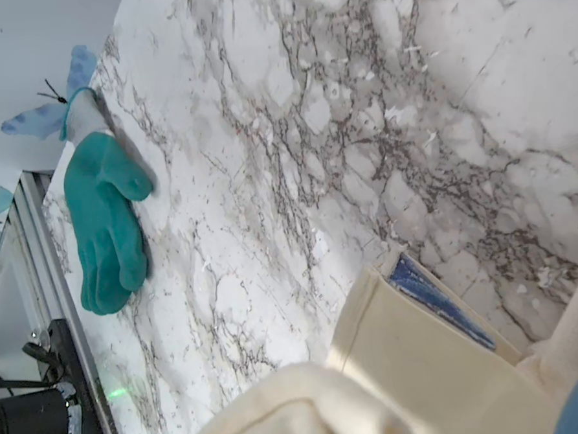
Tell me which of the spot at pixel (527, 96) and the green glove at (107, 225) sits nearer to the lens.
The spot at pixel (527, 96)

Work out how far the spot at pixel (376, 181) is from the camera's viewpoint. Report lengths in mm.
252 mm

Can you estimate how far the green glove at (107, 225) is from the spot at pixel (512, 54) (mm)?
380 mm

